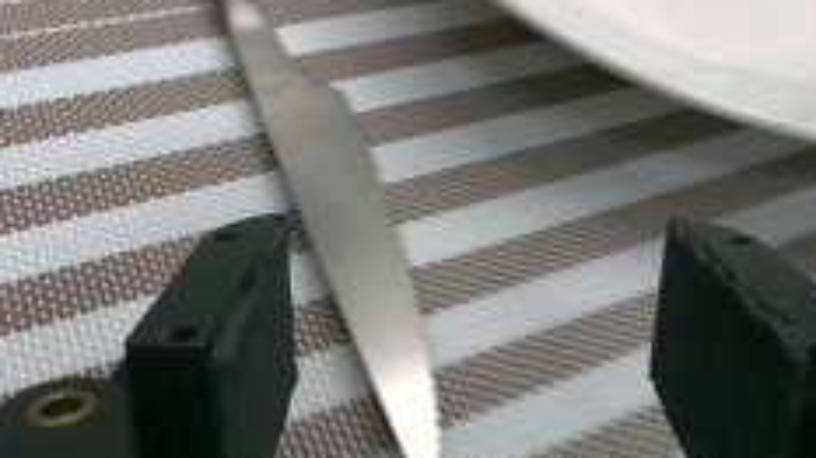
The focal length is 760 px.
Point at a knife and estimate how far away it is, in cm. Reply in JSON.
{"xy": [306, 117], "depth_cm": 17.4}
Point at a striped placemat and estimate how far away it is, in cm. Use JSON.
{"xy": [36, 145], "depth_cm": 16.0}
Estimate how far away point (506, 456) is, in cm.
13.9
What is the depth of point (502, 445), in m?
0.14
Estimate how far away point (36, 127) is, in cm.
16.2
